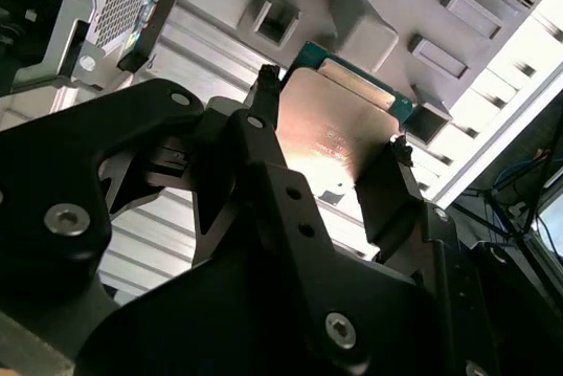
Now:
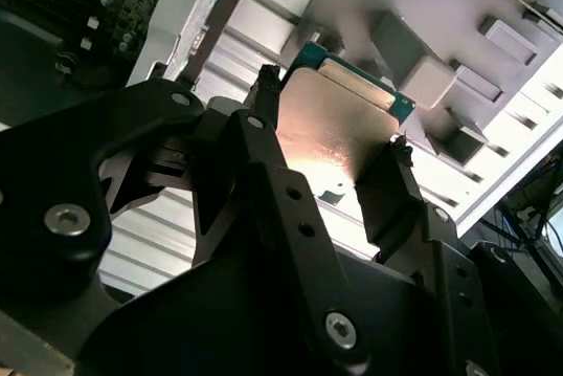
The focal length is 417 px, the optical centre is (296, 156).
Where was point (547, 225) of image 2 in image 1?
[538, 220]
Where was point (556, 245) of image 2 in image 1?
[546, 240]
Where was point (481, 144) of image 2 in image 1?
[445, 121]
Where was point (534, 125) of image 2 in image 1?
[503, 104]
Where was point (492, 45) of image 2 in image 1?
[454, 18]
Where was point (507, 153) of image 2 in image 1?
[476, 134]
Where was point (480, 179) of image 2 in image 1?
[450, 161]
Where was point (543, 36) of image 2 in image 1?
[507, 8]
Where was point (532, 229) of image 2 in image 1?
[521, 223]
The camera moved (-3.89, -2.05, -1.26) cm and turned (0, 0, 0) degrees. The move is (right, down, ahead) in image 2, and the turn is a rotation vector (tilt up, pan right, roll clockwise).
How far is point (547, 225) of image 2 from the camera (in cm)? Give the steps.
Match in image 1: (538, 220)
Lens distortion: small
With the camera's turn undone = (538, 220) rotated by (0, 0, 0) degrees = (538, 220)
Disparity in x = 538 - 547 = -9 px, too small to triangulate
Depth by eye ≈ 140.9 cm
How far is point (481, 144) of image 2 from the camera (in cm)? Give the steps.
Match in image 1: (445, 121)
Lens distortion: small
With the camera's turn undone = (445, 121) rotated by (0, 0, 0) degrees = (445, 121)
Disparity in x = 445 - 481 = -36 px
Pixels from centre = 445 - 296 = 149 px
Depth = (focal length × move right - pixels from centre × move ahead) / disparity = (417 × (-3.89) - 149 × (-1.26)) / (-36) = (-1622.13 - (-187.74)) / (-36) = -1434.39 / (-36) = 39.8 cm
